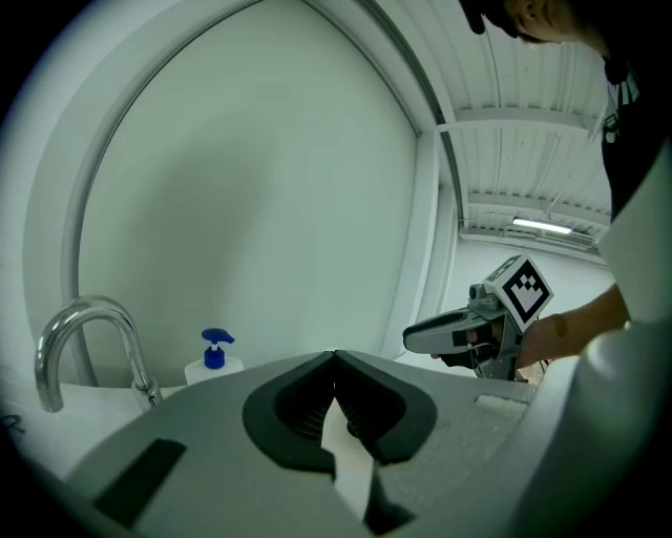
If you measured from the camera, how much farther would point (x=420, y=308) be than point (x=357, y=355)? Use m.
1.837 m
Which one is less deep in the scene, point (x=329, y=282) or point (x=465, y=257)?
point (x=329, y=282)
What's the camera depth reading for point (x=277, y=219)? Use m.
0.457 m
